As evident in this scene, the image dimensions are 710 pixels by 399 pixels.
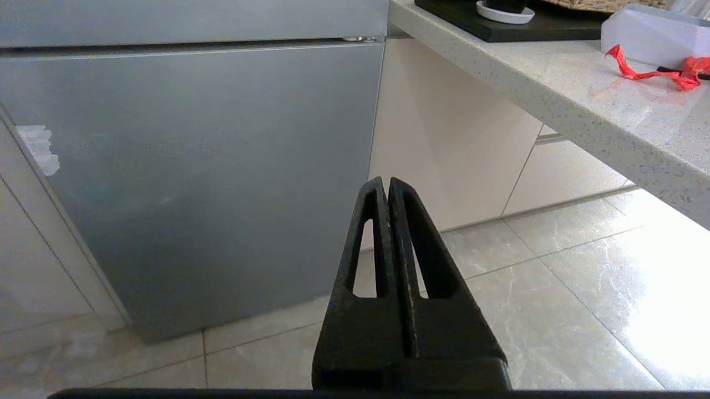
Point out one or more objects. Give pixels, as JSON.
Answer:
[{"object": "white box", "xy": [649, 27]}]

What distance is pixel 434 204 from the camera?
1.34 m

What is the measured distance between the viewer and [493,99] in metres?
1.10
